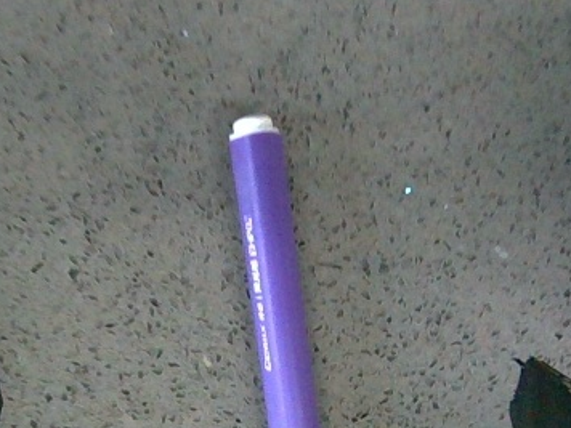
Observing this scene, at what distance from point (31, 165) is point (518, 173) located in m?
0.154

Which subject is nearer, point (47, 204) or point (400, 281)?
point (47, 204)

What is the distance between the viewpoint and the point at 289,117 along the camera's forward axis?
0.205 metres

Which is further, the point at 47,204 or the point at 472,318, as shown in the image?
the point at 472,318

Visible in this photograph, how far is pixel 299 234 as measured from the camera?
202 millimetres

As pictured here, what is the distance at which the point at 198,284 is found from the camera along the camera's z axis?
0.634 ft

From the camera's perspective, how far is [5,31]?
18.8cm

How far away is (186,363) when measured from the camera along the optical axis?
0.190 metres

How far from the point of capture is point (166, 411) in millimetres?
187

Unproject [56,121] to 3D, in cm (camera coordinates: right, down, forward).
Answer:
(-6.9, -2.8, 18.8)

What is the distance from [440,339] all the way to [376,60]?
0.090 m

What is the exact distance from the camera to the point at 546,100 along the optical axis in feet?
0.732

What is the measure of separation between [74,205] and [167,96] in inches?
1.73

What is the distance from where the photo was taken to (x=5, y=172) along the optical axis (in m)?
0.184

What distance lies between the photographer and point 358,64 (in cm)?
21.1

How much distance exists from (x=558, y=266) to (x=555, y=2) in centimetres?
8.7

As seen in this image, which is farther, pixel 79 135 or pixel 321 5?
pixel 321 5

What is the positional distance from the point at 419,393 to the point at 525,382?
0.106 metres

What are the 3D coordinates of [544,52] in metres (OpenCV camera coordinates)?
(0.083, -0.052, 0.225)

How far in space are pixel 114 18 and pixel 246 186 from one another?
0.067 m

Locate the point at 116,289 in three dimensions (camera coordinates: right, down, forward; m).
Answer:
(-0.051, 0.023, 0.188)
